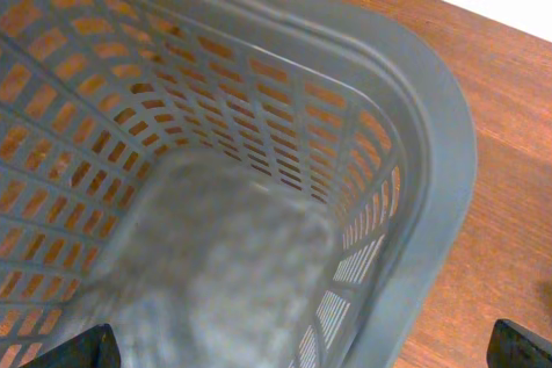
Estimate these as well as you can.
To center on the grey basket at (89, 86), the arm must translate left.
The gripper's vertical error to the grey basket, expressed in its own frame, is 28 millimeters up.
